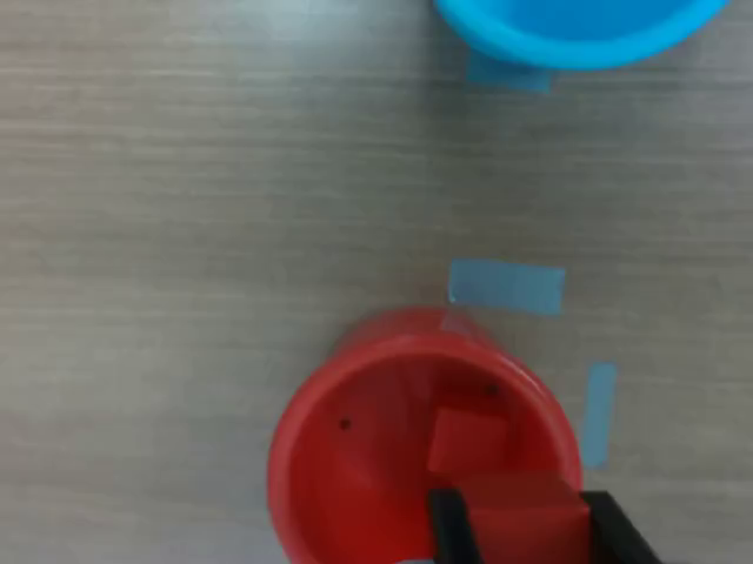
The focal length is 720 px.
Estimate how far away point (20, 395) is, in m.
0.30
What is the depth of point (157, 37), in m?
0.27
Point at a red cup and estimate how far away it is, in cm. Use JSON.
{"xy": [417, 408], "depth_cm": 28.4}
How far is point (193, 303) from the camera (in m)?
0.29
